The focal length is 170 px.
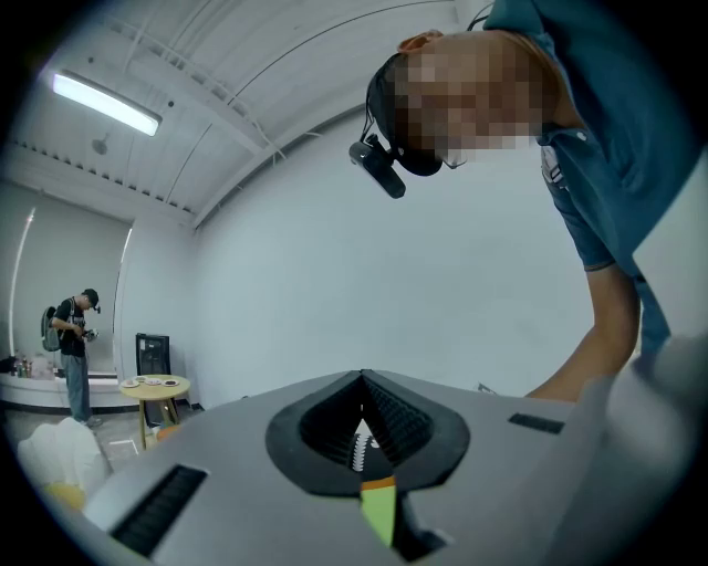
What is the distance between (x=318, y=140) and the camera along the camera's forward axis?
1099mm

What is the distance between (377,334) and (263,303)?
2.637ft

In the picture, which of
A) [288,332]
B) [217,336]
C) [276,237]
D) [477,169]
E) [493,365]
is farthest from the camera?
[217,336]

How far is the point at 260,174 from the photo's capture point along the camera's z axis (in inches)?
55.31

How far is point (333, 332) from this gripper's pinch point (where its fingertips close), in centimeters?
71.1

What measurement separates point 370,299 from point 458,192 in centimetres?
62.5

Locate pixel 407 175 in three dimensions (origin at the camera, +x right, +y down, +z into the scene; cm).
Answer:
(25.7, -55.3, 73.6)

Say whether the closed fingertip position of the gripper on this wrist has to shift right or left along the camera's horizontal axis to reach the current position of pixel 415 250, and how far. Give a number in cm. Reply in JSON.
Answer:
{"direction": "right", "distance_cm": 24.0}

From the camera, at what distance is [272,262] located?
3.500 ft

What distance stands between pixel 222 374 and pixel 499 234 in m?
2.149

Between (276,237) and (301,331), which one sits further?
(276,237)

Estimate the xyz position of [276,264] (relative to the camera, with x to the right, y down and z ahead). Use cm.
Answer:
(-53.7, -13.3, 104.6)

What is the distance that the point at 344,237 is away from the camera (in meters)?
0.841

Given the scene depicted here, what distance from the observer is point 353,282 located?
2.569ft

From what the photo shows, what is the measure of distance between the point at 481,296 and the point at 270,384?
4.067 feet

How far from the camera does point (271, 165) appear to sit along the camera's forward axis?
4.398 feet

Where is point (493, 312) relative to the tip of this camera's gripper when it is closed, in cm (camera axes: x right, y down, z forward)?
(50.0, 5.0, 40.4)

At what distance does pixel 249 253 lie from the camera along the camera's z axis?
3.992 ft

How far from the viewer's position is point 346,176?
0.902 m

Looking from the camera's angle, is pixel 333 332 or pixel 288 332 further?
pixel 288 332

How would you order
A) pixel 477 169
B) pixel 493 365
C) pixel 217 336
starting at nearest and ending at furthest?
pixel 493 365 < pixel 477 169 < pixel 217 336

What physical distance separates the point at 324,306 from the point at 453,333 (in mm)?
593

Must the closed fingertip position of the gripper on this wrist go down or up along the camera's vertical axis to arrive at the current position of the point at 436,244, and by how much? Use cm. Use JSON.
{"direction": "up", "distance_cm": 21.7}

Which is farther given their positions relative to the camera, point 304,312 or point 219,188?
point 219,188

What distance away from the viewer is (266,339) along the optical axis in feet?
3.231

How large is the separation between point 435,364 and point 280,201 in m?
1.422

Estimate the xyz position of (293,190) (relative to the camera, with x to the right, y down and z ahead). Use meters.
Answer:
(-0.465, -0.696, 1.097)
